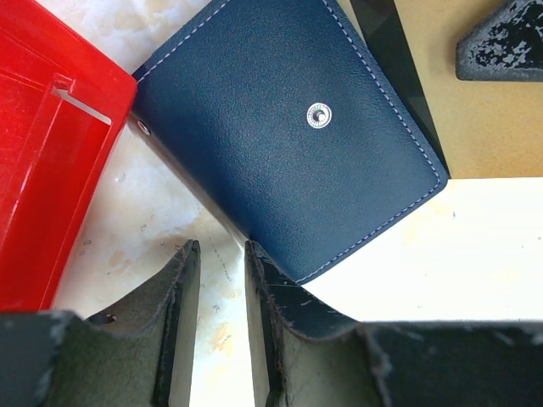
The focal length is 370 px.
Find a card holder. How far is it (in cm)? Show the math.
Position in the image: (271, 109)
Opposite edges: (199, 186), (374, 62)
Span in pixels = sqrt((374 - 199)**2 + (186 - 62)**2) = 214 px
Real span ~ 7.6 cm
Distance = focal length * real span / span in pixels = 370 * 7.6 / 214 = 13.1 cm
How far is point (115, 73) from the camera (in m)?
0.104
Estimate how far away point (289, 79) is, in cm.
12.7
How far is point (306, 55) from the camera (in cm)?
12.5
